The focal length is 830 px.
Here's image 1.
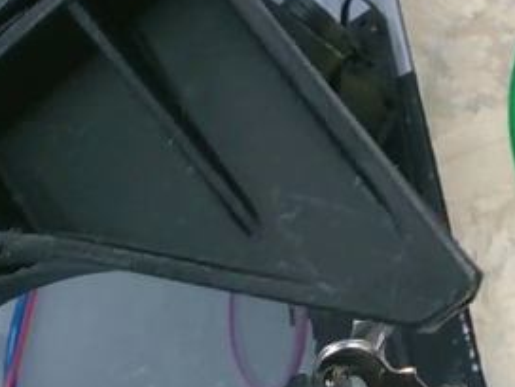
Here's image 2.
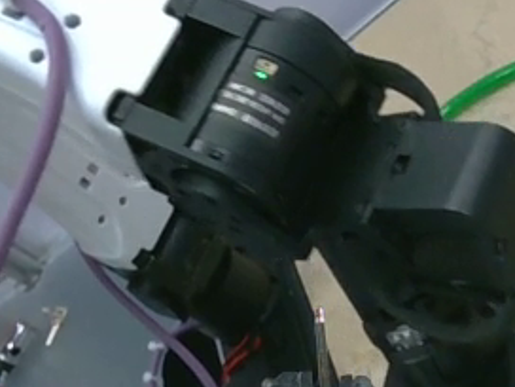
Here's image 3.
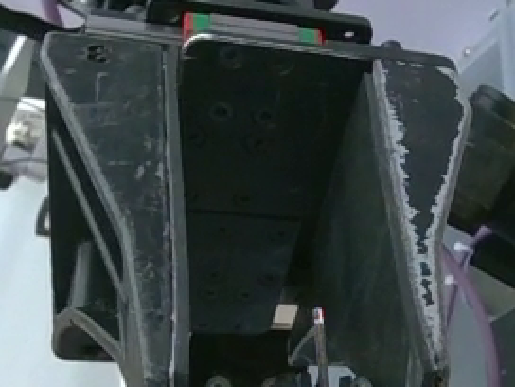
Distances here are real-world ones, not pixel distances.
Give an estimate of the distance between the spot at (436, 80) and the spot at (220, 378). 121 mm
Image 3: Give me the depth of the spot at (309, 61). 174 mm
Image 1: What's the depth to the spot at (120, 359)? 678 mm
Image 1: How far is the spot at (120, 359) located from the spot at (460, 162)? 329 mm
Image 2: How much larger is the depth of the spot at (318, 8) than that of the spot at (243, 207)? 552 mm
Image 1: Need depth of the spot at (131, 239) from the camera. 148 mm
